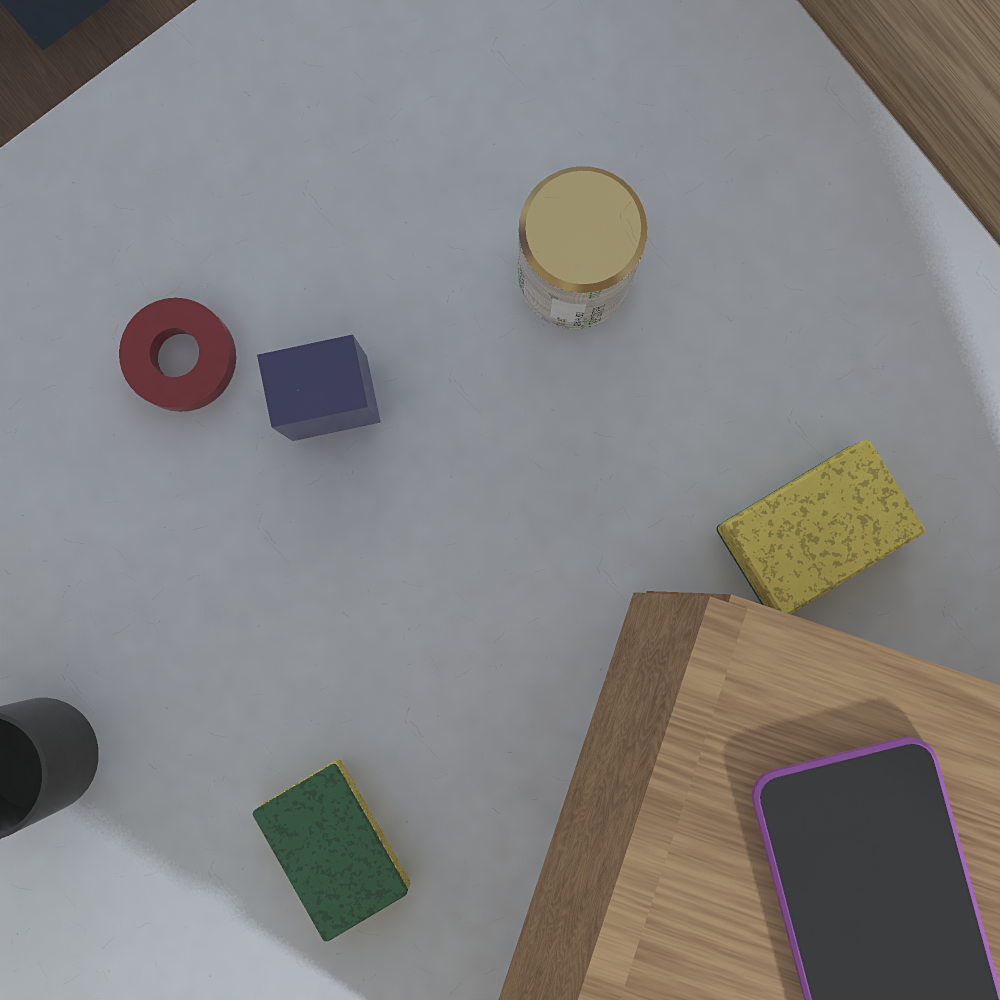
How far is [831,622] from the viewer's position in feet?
2.64

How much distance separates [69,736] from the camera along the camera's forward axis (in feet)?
2.51

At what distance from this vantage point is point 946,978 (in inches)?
18.58

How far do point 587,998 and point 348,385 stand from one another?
0.39 m

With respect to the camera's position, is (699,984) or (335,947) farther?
(335,947)

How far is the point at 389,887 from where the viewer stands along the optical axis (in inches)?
30.34

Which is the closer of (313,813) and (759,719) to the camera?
(759,719)

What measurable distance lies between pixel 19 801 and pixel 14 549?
162 mm

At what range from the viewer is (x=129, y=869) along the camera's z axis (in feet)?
2.62

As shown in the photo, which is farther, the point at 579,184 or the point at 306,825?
the point at 306,825

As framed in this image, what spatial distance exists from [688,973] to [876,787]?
0.334ft

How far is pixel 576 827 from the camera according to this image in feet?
2.23

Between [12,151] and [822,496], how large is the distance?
0.58 metres

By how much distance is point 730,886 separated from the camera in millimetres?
483

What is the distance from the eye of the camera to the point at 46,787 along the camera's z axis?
0.72 metres

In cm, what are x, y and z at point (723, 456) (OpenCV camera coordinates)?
(14.6, -2.8, 81.3)

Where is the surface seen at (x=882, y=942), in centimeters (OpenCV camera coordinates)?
(14.5, 16.8, 47.3)
